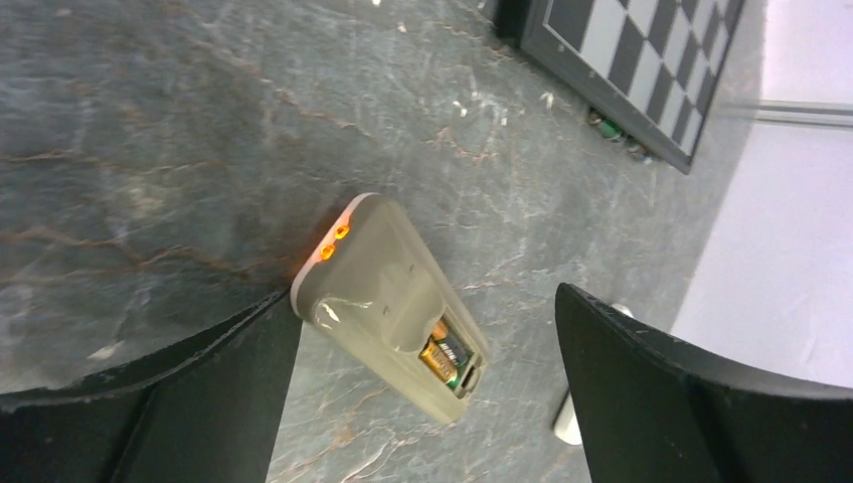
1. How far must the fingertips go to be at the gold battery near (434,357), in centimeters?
I'd put it at 4.4 cm.
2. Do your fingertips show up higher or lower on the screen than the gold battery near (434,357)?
In the camera image, the fingertips appear higher than the gold battery near (434,357).
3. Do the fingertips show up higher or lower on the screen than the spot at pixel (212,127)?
The fingertips are lower in the image.
